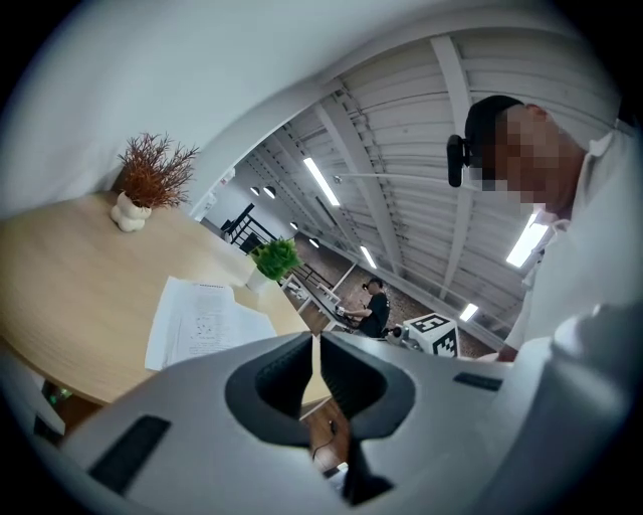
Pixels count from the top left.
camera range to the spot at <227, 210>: 4.8 m
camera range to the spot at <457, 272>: 2.7 m
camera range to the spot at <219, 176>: 1.1 m
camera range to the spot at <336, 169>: 3.0 m
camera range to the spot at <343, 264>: 5.0 m
